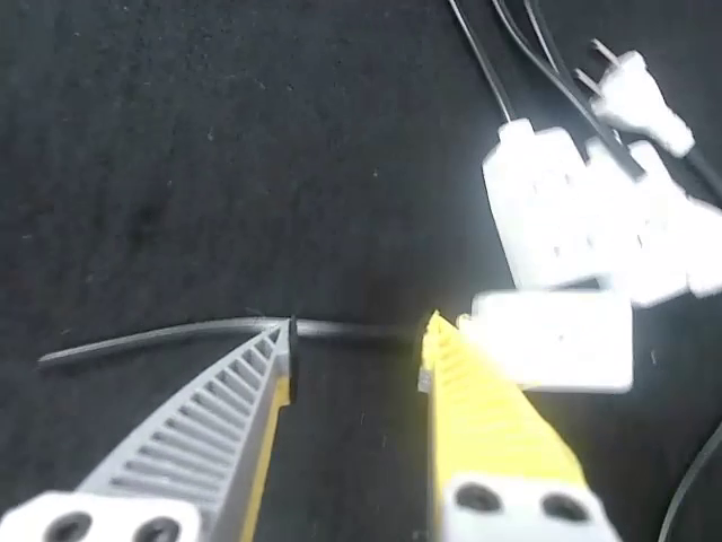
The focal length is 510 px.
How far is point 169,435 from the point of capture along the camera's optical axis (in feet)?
0.29

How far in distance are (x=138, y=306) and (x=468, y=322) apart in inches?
4.16

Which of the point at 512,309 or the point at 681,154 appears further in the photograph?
the point at 681,154

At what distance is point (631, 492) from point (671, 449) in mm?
22

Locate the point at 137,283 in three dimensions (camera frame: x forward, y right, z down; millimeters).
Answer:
(165, -68, 7)

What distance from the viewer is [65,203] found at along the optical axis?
0.17 m

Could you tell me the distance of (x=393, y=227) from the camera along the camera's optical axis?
6.98 inches

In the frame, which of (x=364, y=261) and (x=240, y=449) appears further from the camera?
(x=364, y=261)

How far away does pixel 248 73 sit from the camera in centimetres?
17.6

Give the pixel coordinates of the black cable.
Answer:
(170, 334)

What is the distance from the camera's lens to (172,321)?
0.543 feet

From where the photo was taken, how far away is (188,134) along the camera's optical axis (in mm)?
172

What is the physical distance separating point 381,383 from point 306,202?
66 mm

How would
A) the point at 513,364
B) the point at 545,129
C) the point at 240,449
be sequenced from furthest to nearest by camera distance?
the point at 545,129
the point at 513,364
the point at 240,449

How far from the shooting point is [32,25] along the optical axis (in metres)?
0.17

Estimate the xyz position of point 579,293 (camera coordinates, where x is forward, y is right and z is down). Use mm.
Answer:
(166, 75, 9)

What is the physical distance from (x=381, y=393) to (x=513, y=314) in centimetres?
5.0

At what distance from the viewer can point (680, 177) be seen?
192mm
